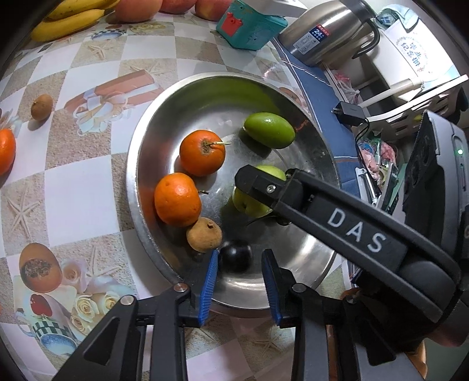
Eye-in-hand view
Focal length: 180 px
**Question:** Looking at the gripper camera image, is the brown longan wider than 0.5 in? True or false?
**Answer:** true

**Question:** In the picture, is the green mango further left or further right than the steel bowl at pixel x=141, y=176?
**Answer:** right

**Question:** To end up at the steel bowl at pixel x=141, y=176, does the green mango have to move farther from the camera or closer to it?
**Answer:** closer

**Question:** From the viewpoint of the camera, is the steel bowl at pixel x=141, y=176 to the right or left of the dark plum?
**Answer:** left

